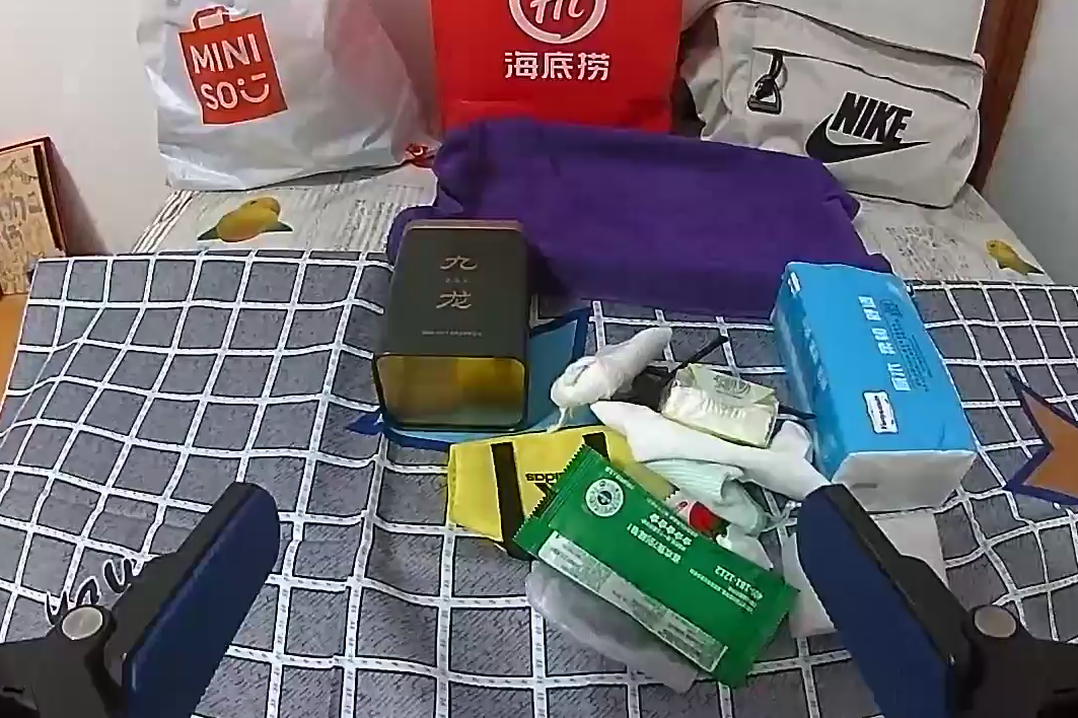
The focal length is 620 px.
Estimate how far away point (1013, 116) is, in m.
0.65
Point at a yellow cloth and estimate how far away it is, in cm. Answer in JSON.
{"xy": [489, 478], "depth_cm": 29.0}
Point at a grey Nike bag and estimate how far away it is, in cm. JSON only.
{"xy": [843, 104], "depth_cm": 52.9}
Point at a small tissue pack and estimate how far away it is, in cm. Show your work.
Position in the image: (717, 404)
Edge pixels: (712, 434), (734, 375)
Apparent size = sqrt((734 - 712)^2 + (434 - 375)^2) = 63 px
Real size: about 3.0 cm
Distance from the camera = focal length * real size / apparent size = 620 * 3.0 / 63 = 29.5 cm
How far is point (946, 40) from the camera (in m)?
0.65
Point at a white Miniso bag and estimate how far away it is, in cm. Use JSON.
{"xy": [244, 32], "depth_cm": 41.5}
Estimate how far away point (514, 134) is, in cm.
56.3
